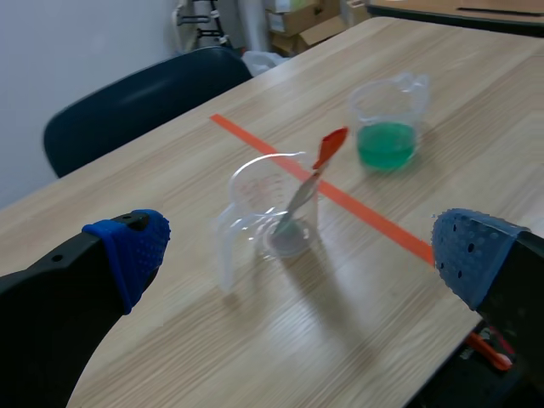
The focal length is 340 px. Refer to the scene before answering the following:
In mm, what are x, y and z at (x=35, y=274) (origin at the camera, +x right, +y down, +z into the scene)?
(-48, 13, 66)

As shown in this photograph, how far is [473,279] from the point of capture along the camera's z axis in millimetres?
91

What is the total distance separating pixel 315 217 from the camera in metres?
0.353

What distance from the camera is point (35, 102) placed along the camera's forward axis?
4.381ft

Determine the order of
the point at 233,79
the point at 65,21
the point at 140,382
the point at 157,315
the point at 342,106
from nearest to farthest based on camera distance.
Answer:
the point at 140,382 < the point at 157,315 < the point at 342,106 < the point at 233,79 < the point at 65,21

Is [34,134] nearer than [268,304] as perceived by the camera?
No

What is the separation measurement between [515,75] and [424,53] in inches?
6.72

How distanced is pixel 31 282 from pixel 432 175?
0.433 meters

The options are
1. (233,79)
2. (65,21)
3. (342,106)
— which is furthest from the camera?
(65,21)

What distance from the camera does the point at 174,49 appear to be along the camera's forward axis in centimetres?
188.1

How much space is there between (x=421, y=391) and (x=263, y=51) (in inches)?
99.19

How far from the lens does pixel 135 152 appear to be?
589 millimetres

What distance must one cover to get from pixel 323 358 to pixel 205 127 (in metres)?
0.454

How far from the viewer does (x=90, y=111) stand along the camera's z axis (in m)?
0.612

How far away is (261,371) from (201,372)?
0.056 metres

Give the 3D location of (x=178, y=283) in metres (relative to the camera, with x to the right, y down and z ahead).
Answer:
(-0.109, 0.081, 0.374)

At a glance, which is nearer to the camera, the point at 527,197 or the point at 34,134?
the point at 527,197

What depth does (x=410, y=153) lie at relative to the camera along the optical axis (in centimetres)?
43.1

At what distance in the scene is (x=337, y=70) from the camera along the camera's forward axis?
662 mm

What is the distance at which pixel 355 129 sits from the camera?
430 millimetres

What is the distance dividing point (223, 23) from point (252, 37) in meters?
0.219

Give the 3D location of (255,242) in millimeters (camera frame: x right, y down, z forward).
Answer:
(-22, 36, 381)

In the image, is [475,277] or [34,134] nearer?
[475,277]
